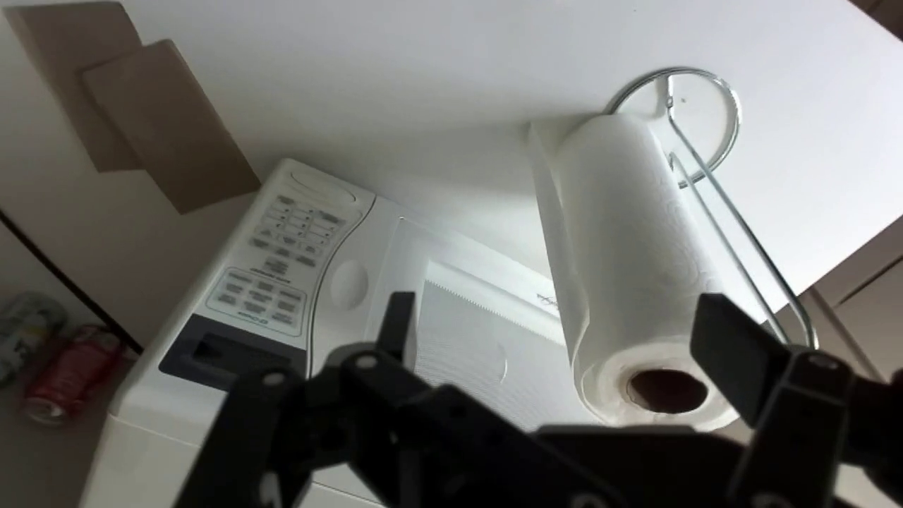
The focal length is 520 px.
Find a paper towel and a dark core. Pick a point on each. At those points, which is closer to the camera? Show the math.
Paper towel: at (628, 233), depth ≈ 34.2 cm
Dark core: at (666, 389), depth ≈ 30.6 cm
Depths: 30.6 < 34.2
Answer: dark core
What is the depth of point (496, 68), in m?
0.466
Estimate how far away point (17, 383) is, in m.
0.636
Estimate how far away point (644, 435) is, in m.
0.095
